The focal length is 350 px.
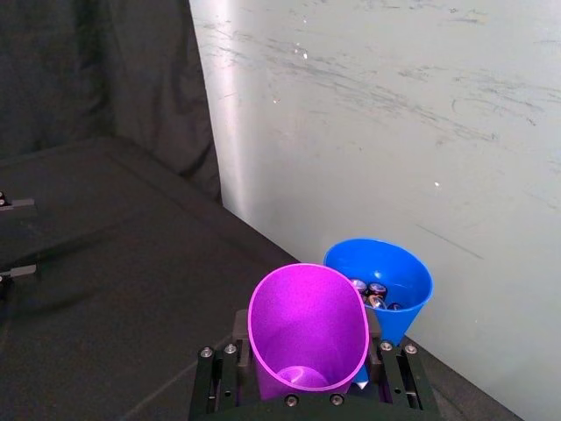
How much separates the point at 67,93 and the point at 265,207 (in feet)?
1.793

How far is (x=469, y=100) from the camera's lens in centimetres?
48.5

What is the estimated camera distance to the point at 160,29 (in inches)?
28.37

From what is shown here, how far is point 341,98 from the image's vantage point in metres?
0.652

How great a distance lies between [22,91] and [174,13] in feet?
1.090

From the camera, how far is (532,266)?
504 mm

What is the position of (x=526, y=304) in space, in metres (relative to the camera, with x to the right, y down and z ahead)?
(0.384, 0.146, 0.533)

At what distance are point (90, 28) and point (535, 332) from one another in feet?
3.135

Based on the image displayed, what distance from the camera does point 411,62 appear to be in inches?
20.73

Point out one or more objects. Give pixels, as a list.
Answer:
- purple cup [307, 329]

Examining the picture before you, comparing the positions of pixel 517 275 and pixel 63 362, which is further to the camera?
pixel 517 275

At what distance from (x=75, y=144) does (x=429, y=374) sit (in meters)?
0.767

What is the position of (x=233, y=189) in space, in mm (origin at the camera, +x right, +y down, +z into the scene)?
(-147, -68, 1107)

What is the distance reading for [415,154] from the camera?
22.84 inches

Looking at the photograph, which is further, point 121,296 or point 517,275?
point 517,275

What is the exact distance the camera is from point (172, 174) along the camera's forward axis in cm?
63.8

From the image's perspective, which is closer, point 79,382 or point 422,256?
point 79,382

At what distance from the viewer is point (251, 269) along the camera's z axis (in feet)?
1.476
